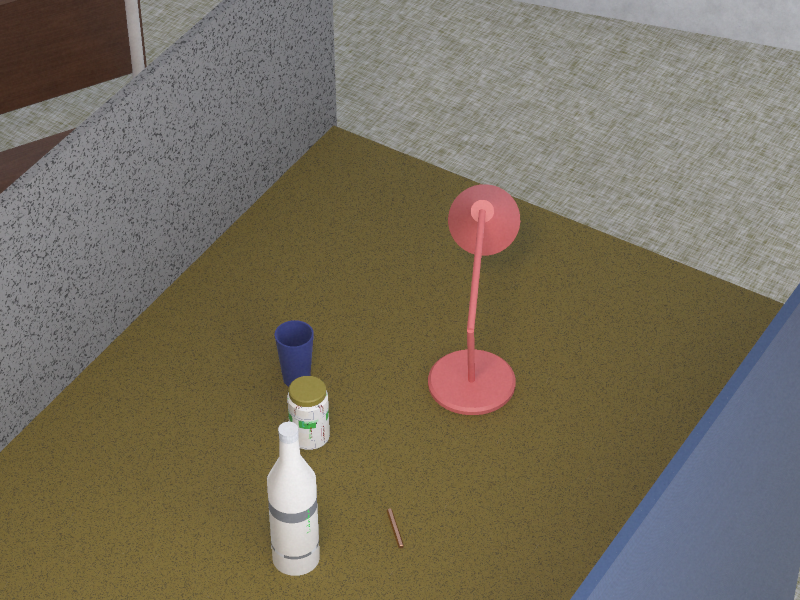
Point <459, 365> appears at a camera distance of three hundred eighty-seven centimetres.
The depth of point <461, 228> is three hundred eighty-seven centimetres.
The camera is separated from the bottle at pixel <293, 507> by three hundred forty-four centimetres.
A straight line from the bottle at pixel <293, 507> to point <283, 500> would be two centimetres long.
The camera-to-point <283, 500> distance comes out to three hundred forty-three centimetres.
